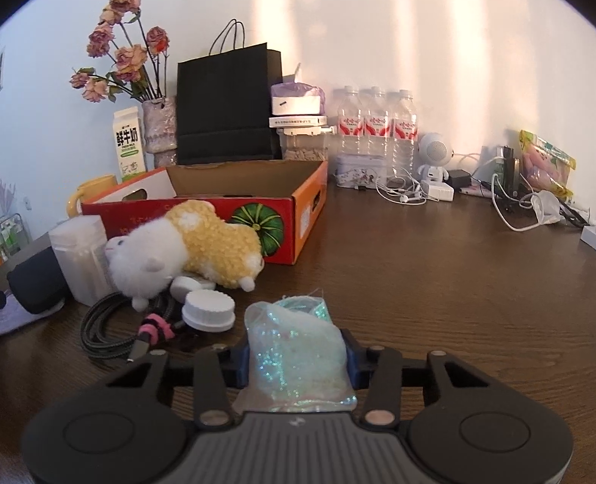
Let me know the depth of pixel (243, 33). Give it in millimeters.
Around 597 mm.
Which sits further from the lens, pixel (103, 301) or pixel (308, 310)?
That's pixel (103, 301).
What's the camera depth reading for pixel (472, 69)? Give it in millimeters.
Around 511 mm.
